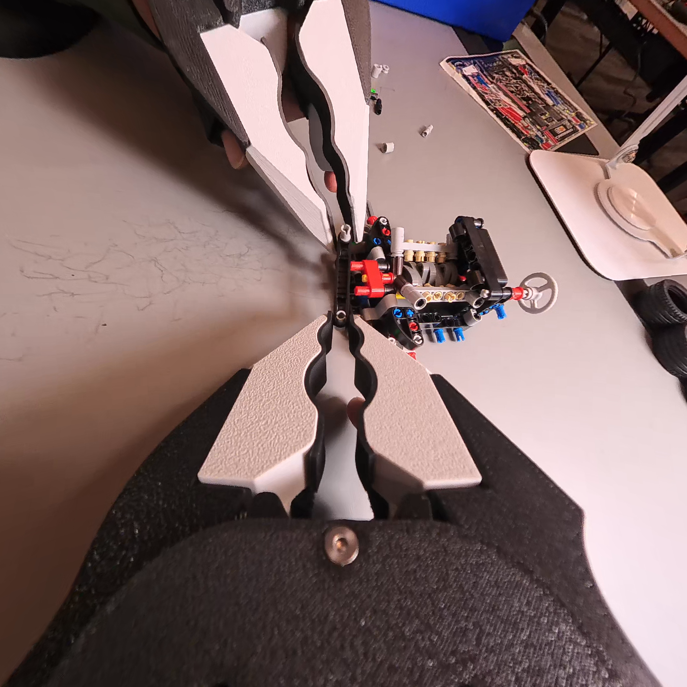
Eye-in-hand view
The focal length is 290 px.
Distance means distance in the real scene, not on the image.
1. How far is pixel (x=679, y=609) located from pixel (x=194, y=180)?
around 390 mm
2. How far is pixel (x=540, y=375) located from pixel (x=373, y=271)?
around 146 mm
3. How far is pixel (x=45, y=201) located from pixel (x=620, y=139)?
around 3256 mm
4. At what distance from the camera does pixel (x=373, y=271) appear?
around 160 mm
